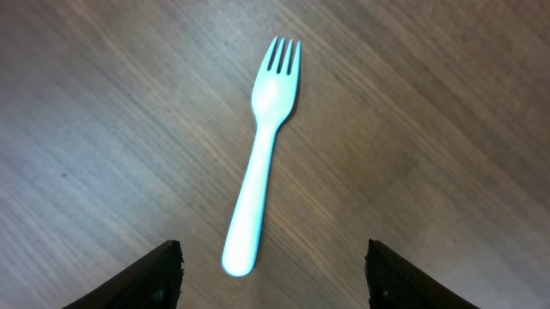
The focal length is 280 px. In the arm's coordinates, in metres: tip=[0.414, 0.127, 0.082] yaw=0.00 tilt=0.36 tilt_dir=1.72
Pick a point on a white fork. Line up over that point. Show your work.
White fork: pixel (276, 85)
Spot straight below the gripper: (281, 191)
Offset right in the picture ≈ -0.004 m
Offset up in the picture ≈ 0.068 m
Picture right, in the arm's axes = (cos(yaw), sin(yaw)) = (cos(0.00), sin(0.00)) = (1.000, 0.000)
Picture up, in the arm's axes = (-sin(yaw), cos(yaw)) = (0.000, 1.000)
Move = offset right × picture right + offset up × picture up = -0.004 × (1.000, 0.000) + 0.068 × (0.000, 1.000) = (-0.004, 0.068) m
New position = tip + move = (0.414, 0.127) + (-0.004, 0.068) = (0.410, 0.195) m
Distance to move = √((-0.004)² + 0.068²) = 0.068 m
Lined up before moving (within 0.02 m)? 0.068 ≥ 0.02, so no
